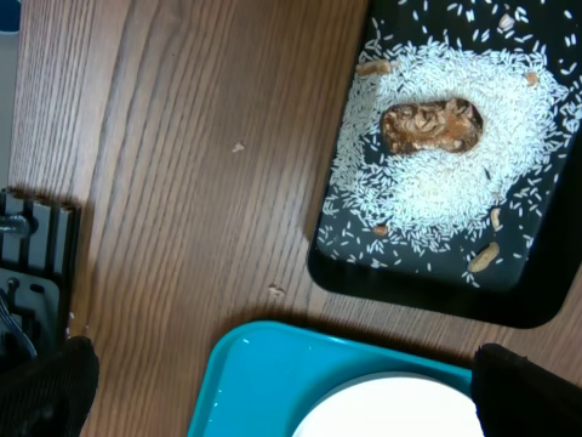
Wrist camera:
Measured from the fingertips, the black tray at [523, 296] is 284 millimeters away.
